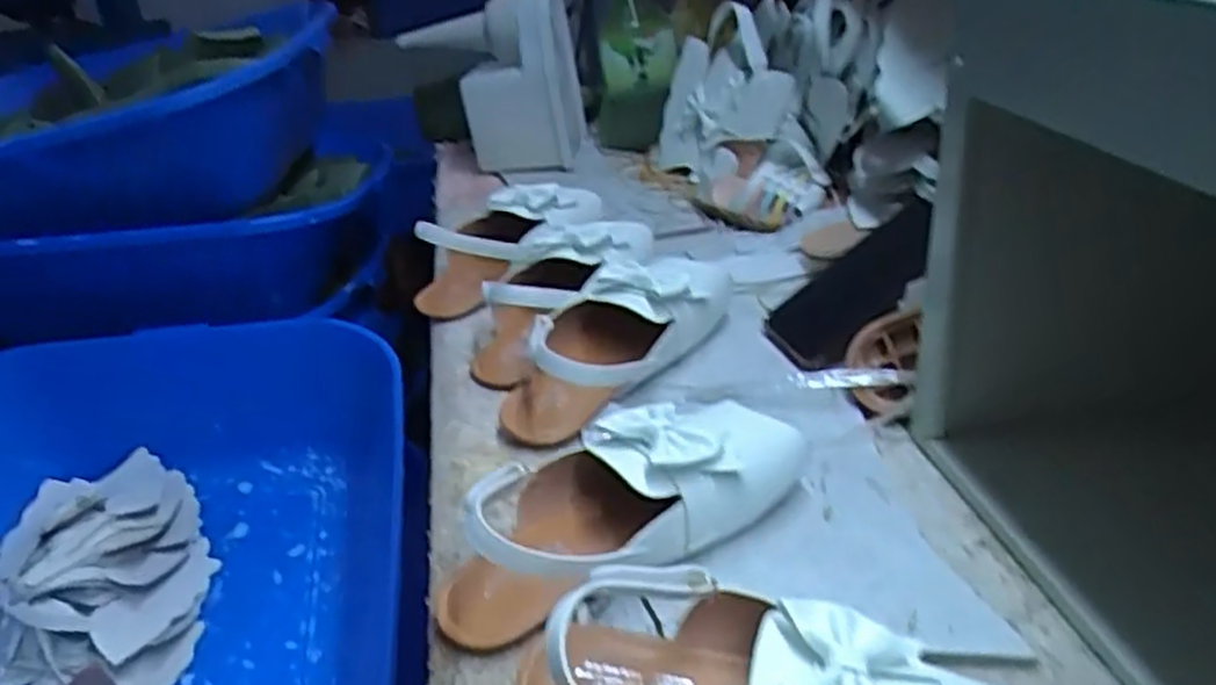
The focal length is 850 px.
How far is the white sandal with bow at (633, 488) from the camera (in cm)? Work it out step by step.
Edge pixels: (435, 617), (807, 442)
Physical size ≈ 21.8 cm
Apparent size = sqrt((807 - 435)^2 + (617 - 442)^2) = 411 px
Distance from the camera = focal length * physical size / apparent size = 850 * 21.8 / 411 = 45.1 cm
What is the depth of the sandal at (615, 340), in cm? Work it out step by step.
Edge pixels: (499, 428), (721, 267)
Physical size ≈ 19.5 cm
Apparent size = sqrt((721 - 499)^2 + (428 - 267)^2) = 274 px
Distance from the camera = focal length * physical size / apparent size = 850 * 19.5 / 274 = 60.5 cm
